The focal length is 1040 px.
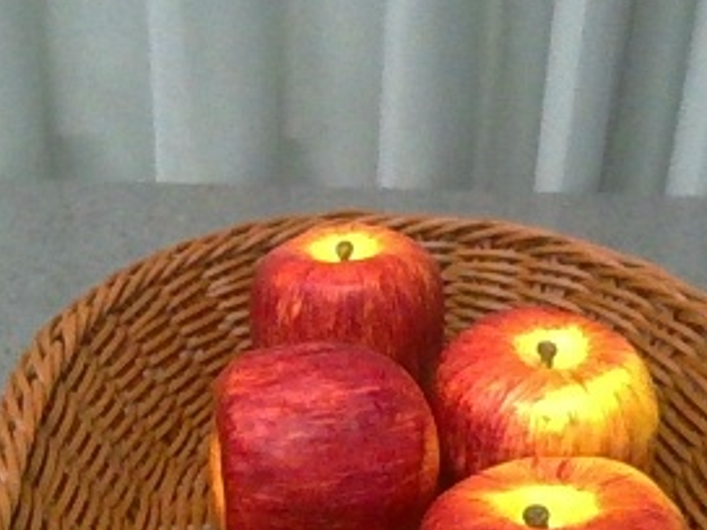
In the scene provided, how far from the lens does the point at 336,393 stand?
0.280m

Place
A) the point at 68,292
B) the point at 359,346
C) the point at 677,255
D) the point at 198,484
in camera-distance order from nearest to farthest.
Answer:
the point at 359,346
the point at 198,484
the point at 68,292
the point at 677,255

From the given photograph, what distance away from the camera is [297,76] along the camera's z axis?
668 millimetres

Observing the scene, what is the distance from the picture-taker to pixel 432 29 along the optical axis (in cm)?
63.1

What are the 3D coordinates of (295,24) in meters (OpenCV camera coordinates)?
(-0.036, -0.146, 0.655)

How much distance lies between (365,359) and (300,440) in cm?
3.6

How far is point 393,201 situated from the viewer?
0.650 metres

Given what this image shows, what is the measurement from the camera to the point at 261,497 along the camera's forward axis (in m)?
0.270

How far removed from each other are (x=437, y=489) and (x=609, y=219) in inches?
14.30

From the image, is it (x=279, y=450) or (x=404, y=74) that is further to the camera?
(x=404, y=74)

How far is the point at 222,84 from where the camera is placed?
640 millimetres

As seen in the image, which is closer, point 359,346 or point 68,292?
point 359,346

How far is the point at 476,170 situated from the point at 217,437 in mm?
428

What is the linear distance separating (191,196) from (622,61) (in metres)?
0.277

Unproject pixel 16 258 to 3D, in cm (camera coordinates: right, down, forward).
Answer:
(-17.7, -0.3, 54.6)

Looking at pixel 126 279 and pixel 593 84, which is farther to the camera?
pixel 593 84

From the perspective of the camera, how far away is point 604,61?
0.640 m

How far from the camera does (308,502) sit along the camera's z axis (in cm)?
26.8

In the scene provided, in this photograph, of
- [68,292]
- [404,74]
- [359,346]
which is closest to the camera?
[359,346]

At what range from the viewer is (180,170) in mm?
660

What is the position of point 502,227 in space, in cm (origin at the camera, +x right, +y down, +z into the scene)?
(5.9, -1.4, 41.4)

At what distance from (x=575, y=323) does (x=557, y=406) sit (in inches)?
1.49

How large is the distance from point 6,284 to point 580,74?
1.158ft
